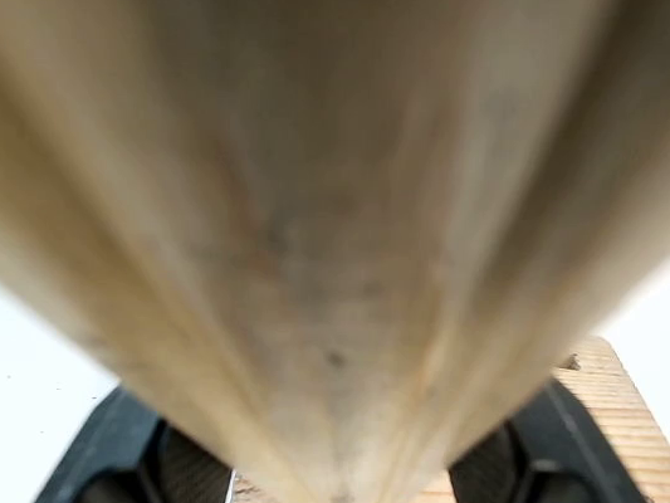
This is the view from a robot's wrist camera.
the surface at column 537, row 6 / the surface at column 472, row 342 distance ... 3.8 cm
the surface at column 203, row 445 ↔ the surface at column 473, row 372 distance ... 4.7 cm
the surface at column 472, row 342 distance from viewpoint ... 5.0 cm
